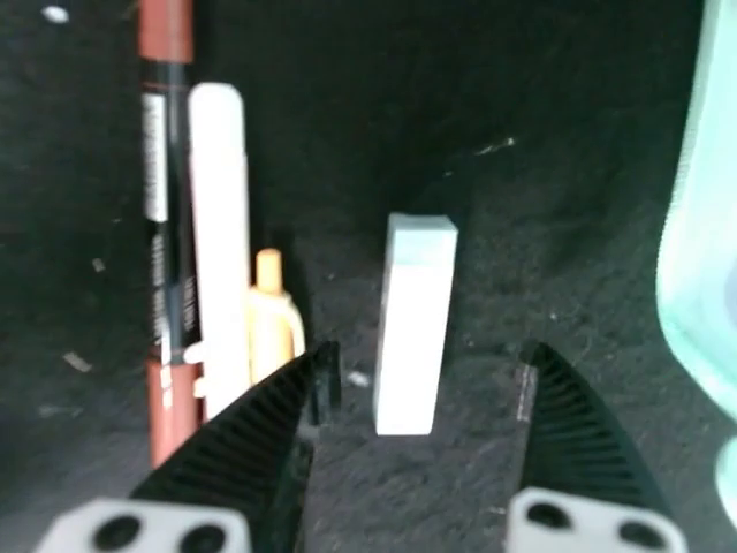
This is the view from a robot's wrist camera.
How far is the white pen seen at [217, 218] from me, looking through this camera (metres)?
0.134

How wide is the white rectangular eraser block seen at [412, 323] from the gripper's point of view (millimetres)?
19

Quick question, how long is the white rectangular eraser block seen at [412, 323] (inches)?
2.7

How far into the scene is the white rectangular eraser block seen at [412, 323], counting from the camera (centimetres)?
14.7

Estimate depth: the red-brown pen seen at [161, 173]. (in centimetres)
13.0

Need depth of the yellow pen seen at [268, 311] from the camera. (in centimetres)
14.6

